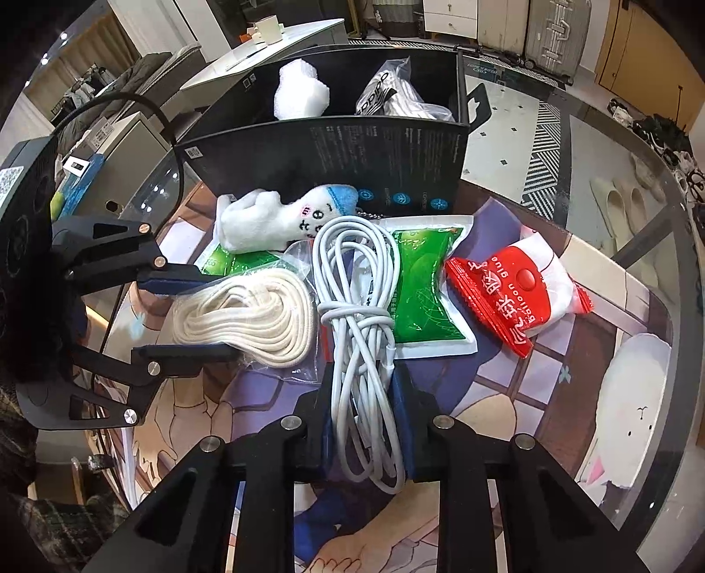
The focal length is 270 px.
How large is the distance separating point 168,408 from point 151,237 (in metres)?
0.12

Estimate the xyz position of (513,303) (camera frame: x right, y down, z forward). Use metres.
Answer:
(0.069, -0.001, 0.113)

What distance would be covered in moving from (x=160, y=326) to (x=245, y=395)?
100 millimetres

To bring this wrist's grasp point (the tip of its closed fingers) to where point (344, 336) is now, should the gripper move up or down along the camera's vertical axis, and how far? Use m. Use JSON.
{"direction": "up", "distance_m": 0.025}

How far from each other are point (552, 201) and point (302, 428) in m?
0.86

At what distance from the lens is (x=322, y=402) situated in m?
0.09

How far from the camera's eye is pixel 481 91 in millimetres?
119

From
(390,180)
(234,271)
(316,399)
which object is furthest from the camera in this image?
(234,271)

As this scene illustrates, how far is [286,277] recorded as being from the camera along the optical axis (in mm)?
135

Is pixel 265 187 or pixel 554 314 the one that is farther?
pixel 265 187

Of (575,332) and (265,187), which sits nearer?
(575,332)

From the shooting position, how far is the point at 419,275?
0.13 m

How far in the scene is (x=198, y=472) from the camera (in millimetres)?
50

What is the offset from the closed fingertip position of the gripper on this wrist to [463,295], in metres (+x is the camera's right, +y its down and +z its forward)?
(0.048, -0.042, 0.001)

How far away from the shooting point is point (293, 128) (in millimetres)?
110

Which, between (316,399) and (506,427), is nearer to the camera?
(316,399)

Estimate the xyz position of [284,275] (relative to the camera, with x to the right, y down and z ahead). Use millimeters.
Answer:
(-42, -16, 135)

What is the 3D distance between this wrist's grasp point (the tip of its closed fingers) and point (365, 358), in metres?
0.04

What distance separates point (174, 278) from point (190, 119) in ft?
6.13

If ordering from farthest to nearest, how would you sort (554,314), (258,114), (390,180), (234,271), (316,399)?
(258,114) > (234,271) > (390,180) > (554,314) > (316,399)

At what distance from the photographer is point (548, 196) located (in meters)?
0.62

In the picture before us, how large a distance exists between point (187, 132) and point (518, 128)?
105.6cm

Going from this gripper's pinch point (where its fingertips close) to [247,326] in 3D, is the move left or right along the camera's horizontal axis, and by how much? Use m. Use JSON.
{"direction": "left", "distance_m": 0.060}

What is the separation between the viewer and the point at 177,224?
19.7 cm

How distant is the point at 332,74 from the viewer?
6.30 inches

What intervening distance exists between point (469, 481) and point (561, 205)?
33.89 inches

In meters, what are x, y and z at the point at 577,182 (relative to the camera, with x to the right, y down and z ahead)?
(0.705, -0.410, 0.624)
